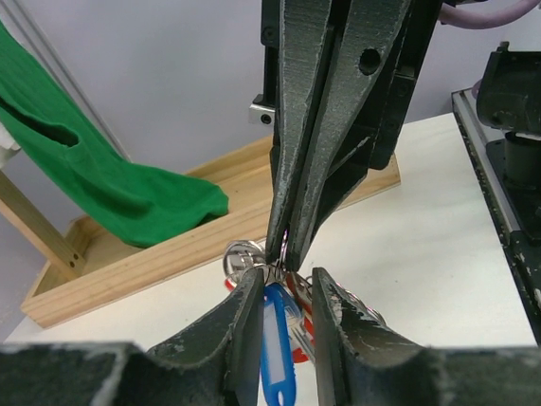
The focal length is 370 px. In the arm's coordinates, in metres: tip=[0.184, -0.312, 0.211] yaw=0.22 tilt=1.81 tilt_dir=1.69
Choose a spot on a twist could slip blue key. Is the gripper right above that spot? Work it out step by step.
Twist could slip blue key: pixel (278, 370)
Going straight down, the gripper lands at: (287, 274)
Error right in the picture ~ -0.012 m
Error up in the picture ~ -0.028 m
Picture right, in the arm's axes = (cos(yaw), sin(yaw)) = (cos(0.22), sin(0.22)) = (0.976, 0.218)
Picture up, in the arm's axes = (-sin(yaw), cos(yaw)) = (-0.218, 0.976)
Move = error right * picture right + error up * picture up = -0.012 * (0.976, 0.218) + (-0.028) * (-0.218, 0.976) = (-0.006, -0.030) m
Goal = tip + move = (0.184, -0.312) + (-0.006, -0.030) = (0.178, -0.342) m
Distance to move = sqrt((-0.006)**2 + (-0.030)**2) = 0.031 m
Lined up (within 0.02 m)? 0.031 >= 0.02, so no
